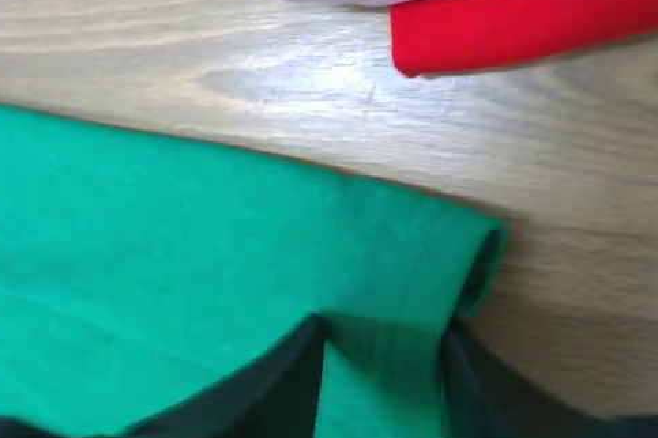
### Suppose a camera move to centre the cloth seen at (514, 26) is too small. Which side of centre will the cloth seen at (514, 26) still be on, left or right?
right

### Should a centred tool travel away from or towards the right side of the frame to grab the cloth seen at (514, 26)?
towards

